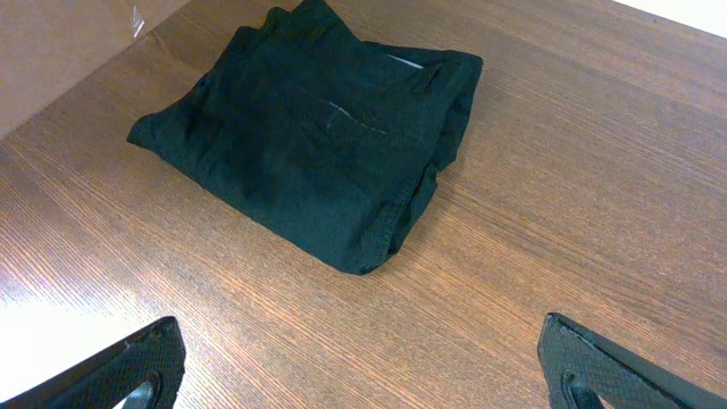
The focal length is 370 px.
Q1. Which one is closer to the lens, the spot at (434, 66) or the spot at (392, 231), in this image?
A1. The spot at (392, 231).

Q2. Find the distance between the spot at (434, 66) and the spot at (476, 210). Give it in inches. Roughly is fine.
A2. 6 inches.

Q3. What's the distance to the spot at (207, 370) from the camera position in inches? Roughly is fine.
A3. 12 inches.

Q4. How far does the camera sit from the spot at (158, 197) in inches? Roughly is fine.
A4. 15 inches.

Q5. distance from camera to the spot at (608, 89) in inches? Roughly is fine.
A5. 17 inches.

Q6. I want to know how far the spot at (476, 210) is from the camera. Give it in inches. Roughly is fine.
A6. 15 inches.

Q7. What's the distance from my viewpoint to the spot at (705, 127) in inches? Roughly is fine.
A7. 16 inches.

